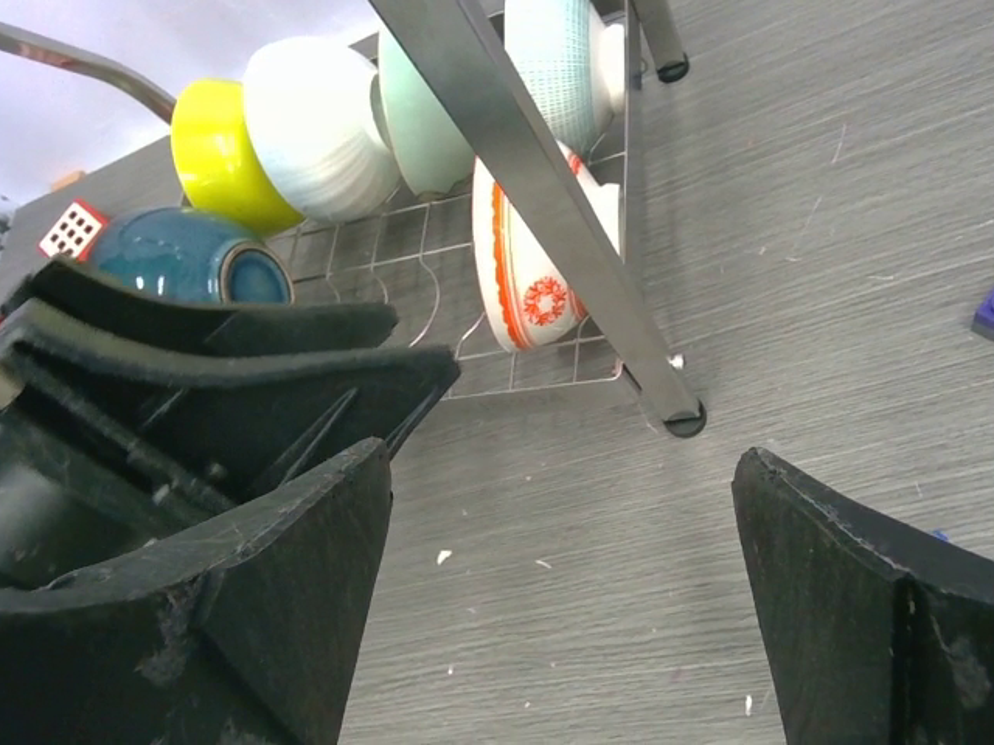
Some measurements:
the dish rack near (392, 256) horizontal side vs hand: left
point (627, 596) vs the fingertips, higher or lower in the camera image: lower
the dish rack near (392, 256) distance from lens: 50.5cm
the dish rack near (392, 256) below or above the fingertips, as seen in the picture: above
